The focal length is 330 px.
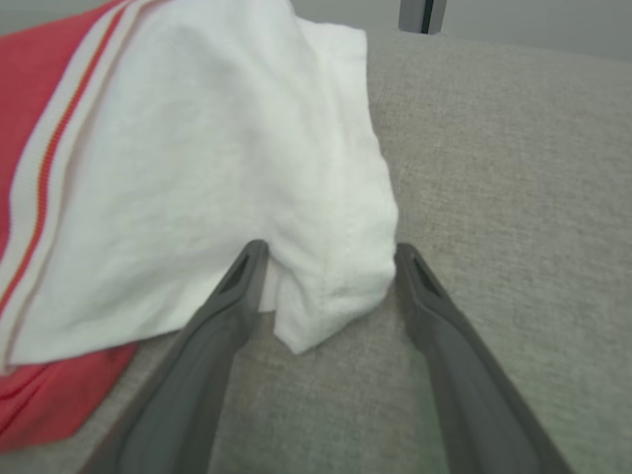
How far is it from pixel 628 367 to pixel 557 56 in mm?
199

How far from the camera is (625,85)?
0.542ft

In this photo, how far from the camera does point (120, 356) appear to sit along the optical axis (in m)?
0.092

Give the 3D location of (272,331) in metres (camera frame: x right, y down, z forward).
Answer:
(-0.013, 0.027, 0.095)

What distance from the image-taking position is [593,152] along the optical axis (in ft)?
0.416

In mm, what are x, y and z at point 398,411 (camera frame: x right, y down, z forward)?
(20, 43, 78)

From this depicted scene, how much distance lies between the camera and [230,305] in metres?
0.080

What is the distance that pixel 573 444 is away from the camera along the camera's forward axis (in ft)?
0.232

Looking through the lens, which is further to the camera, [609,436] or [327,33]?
[327,33]

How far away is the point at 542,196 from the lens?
0.113 m

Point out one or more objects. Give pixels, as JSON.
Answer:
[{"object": "garment", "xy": [145, 171]}]

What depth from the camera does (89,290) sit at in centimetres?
9.2

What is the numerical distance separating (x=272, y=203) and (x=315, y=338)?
0.044m

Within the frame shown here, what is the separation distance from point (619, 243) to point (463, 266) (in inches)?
2.23

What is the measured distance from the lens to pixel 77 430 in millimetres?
81

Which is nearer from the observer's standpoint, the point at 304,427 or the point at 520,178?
the point at 304,427

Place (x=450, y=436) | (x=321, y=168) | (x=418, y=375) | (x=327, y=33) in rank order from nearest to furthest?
1. (x=450, y=436)
2. (x=418, y=375)
3. (x=321, y=168)
4. (x=327, y=33)

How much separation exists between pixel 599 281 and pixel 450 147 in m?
0.071
